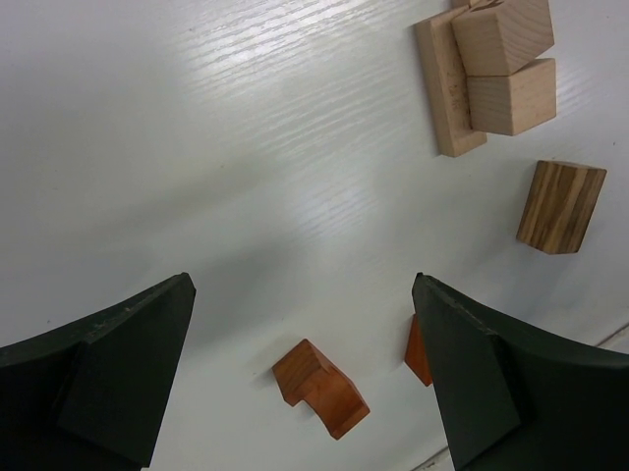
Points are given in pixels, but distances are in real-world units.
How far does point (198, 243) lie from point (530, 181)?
0.226m

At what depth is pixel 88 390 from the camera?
8.2 centimetres

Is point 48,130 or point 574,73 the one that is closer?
point 48,130

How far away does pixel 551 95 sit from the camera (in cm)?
19.3

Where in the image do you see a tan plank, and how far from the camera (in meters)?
(449,83), 0.204 meters

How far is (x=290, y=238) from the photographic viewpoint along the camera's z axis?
21.8 cm

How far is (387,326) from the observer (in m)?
0.269

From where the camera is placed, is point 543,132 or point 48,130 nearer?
point 48,130

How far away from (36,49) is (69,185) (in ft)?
0.180

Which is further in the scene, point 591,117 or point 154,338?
point 591,117

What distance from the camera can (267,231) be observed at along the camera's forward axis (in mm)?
212

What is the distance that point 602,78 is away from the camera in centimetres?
25.9

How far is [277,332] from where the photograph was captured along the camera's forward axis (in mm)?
238

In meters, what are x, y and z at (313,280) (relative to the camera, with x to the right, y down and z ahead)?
(-0.003, 0.027, 0.234)

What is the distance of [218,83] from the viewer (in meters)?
0.177

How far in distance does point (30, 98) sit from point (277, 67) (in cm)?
10.4

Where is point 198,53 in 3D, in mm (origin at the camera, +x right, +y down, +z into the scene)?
(-53, -81, 170)

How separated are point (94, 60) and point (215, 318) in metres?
0.139
